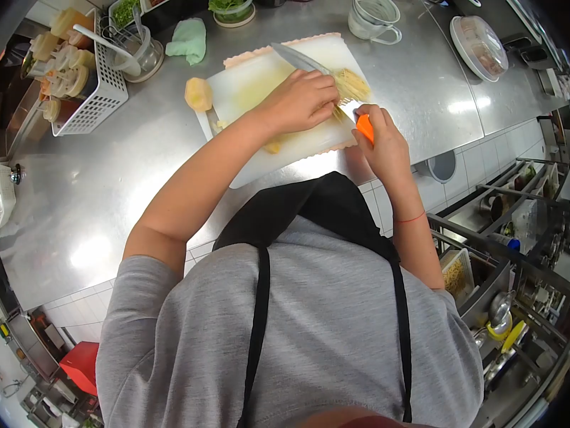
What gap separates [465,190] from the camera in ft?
4.25

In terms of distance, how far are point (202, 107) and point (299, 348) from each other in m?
0.35

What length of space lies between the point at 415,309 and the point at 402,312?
1.6 cm

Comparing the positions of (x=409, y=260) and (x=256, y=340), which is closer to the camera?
(x=256, y=340)

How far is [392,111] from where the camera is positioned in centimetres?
36.2

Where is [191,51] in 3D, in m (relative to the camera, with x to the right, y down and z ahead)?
(-0.167, -0.304, 0.296)

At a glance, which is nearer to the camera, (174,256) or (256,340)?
(256,340)

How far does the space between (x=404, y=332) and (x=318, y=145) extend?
314 mm

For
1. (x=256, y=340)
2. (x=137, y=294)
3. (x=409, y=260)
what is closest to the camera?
(x=256, y=340)

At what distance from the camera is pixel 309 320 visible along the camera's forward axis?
5.64 inches

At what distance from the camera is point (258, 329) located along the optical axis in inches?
5.28

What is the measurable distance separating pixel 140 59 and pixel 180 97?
12.4 cm

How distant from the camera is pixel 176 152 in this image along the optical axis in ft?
1.18

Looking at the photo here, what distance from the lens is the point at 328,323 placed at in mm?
141

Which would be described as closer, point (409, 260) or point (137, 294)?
point (137, 294)

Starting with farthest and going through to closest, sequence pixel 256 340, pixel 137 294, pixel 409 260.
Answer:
pixel 409 260
pixel 137 294
pixel 256 340

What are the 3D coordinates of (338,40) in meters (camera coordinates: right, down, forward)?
(0.112, -0.341, 0.324)

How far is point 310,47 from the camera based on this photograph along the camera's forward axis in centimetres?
32.5

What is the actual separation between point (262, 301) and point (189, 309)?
5.3 cm

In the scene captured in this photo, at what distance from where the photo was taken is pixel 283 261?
18.1cm

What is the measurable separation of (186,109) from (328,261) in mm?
362

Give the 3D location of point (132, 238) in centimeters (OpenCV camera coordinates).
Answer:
(-17.0, 2.6, 20.1)

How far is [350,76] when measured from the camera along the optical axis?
0.32 m
